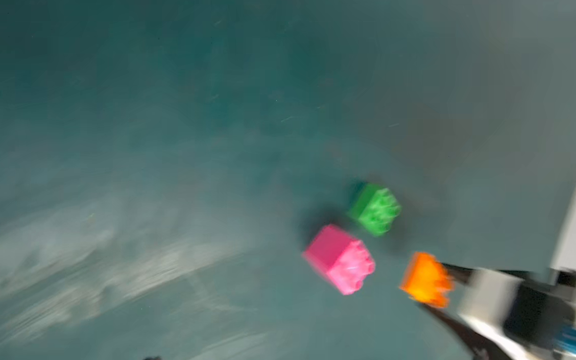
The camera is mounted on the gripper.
**Measure the straight-line distance from point (60,327) to point (388,283). Answer in mm. Return JSON.**
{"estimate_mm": 280}

**Measure the straight-line distance from point (78,37) to point (573,353). Answer in mm. Return JSON.**
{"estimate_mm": 285}

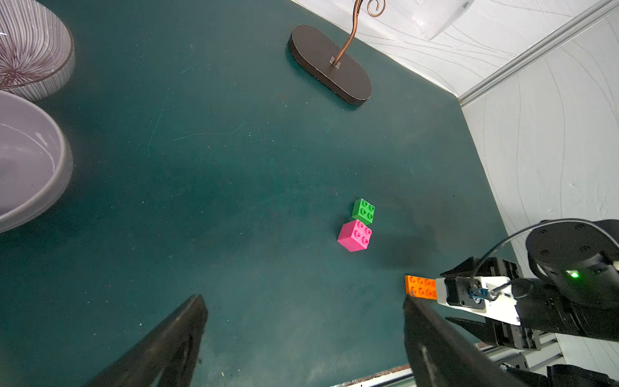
**Measure the straight-line distance from point (561,163) to point (362,209). Answer in mm. Return JSON.**
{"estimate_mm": 609}

**Measure the straight-line distance from point (509,297) to point (293,109). Answer in mm. Return JSON.**
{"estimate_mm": 399}

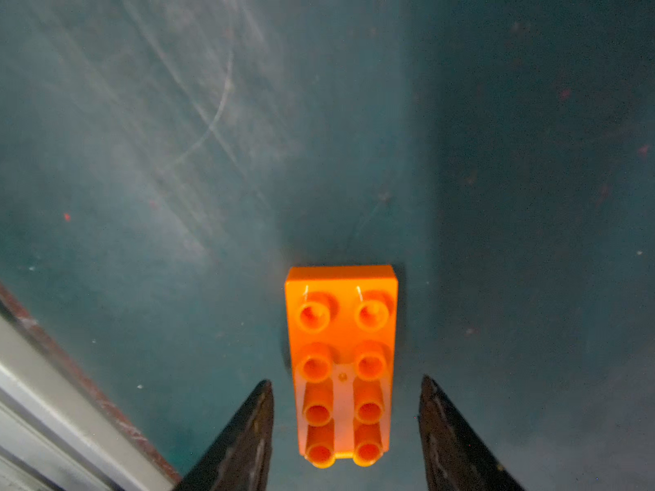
**Measure the straight-line distance from point (195,225) to point (583,387). Answer in mm. Return JSON.**
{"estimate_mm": 174}

**Measure the straight-line distance from point (110,84) to point (155,148). Answer in mm. Return JSON.**
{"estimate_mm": 14}

